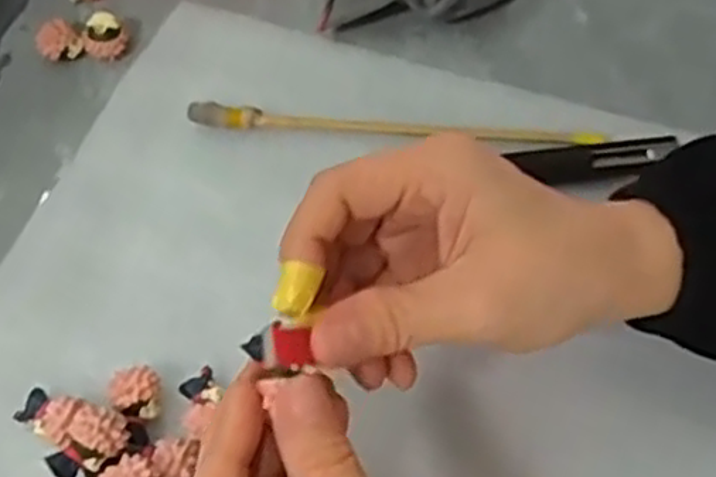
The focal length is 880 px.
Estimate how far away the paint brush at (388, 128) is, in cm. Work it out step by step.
Opposite edges: (187, 107), (605, 141)
Actual size across the line of sight ≈ 18.7 cm
Apparent size = √((605 - 187)² + (141 - 107)²) = 419 px
Depth = focal length · actual size / apparent size = 880 · 18.7 / 419 = 39.3 cm
